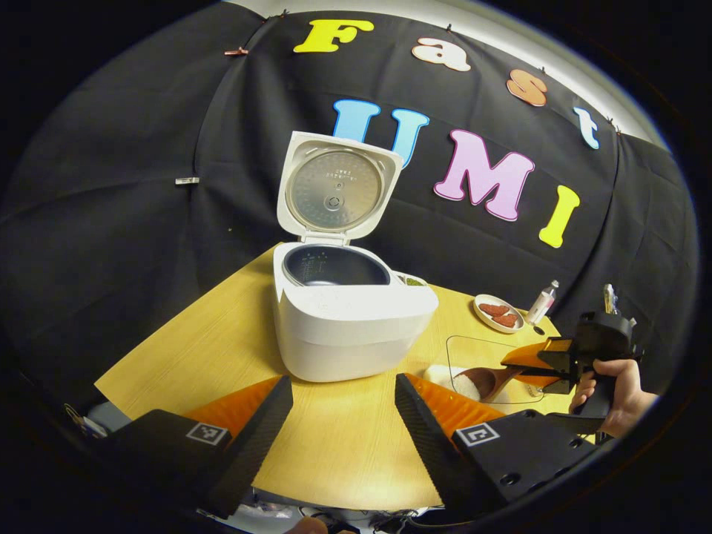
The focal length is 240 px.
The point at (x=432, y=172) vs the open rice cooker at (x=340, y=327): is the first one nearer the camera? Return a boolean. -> False
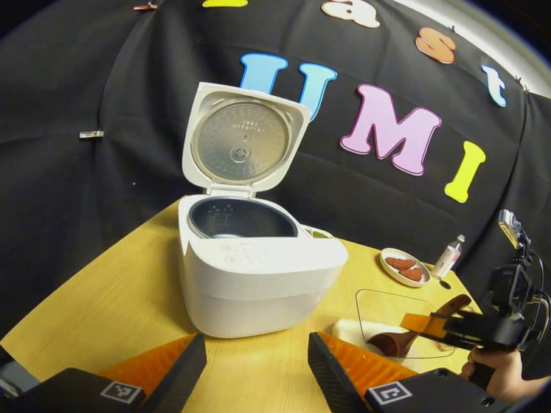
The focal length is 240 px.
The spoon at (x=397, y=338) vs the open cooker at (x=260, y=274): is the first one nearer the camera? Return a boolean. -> False
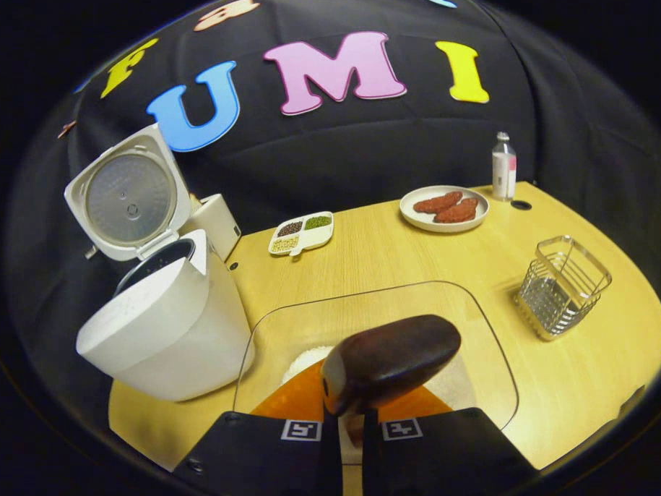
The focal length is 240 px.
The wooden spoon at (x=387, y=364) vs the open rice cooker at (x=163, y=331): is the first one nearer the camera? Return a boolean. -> True
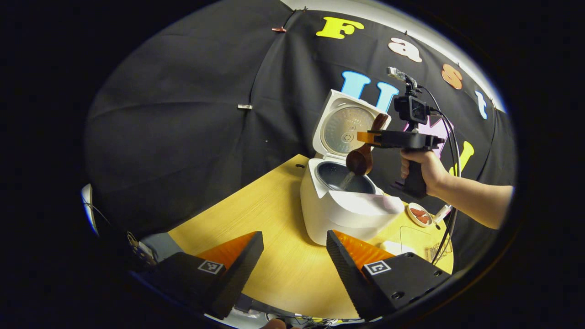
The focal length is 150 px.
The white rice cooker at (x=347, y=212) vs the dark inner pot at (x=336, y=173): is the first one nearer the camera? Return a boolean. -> True
